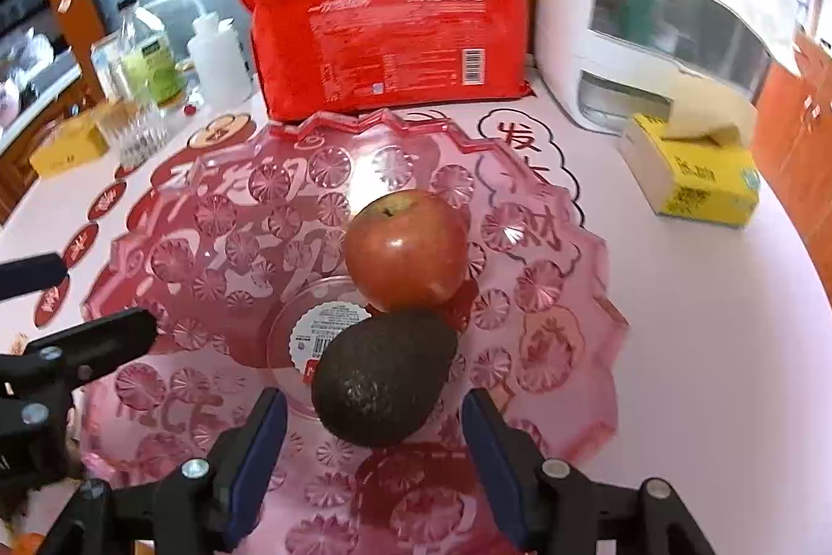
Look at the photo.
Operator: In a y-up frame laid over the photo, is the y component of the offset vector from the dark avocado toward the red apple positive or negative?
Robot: positive
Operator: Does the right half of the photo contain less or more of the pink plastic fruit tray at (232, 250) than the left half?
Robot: less
